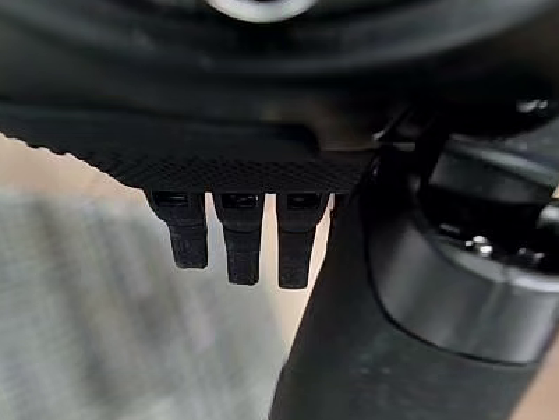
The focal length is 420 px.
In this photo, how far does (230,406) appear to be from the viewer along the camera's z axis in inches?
22.33

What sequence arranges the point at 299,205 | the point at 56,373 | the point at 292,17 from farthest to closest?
1. the point at 56,373
2. the point at 299,205
3. the point at 292,17

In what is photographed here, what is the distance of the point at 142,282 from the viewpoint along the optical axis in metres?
0.571

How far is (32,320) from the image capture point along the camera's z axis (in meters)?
0.507

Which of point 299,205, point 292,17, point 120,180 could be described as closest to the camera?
point 292,17

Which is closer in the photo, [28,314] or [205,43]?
[205,43]

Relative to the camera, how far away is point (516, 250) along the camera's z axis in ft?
0.202

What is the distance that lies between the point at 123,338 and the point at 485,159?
1.843 feet

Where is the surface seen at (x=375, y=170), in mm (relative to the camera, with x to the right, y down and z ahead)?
(15, -6, 66)

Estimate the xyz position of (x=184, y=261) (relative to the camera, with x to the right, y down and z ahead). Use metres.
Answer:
(-0.037, 0.020, 0.162)

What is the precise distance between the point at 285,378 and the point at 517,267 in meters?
0.048

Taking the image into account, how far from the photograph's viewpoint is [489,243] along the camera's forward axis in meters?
0.063

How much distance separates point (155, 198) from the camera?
0.120 m

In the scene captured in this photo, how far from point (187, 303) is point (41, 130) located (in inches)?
21.58

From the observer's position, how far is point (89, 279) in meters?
0.547

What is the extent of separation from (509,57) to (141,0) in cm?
4.2

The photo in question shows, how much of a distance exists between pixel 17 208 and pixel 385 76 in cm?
60.0

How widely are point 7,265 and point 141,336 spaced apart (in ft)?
0.602

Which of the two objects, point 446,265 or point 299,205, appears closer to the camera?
point 446,265

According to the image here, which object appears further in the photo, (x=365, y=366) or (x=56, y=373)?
(x=56, y=373)

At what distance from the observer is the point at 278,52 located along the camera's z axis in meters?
0.053

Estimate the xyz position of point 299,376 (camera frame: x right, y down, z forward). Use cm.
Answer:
(0.4, 3.1, 7.6)

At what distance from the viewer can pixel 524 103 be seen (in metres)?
0.056
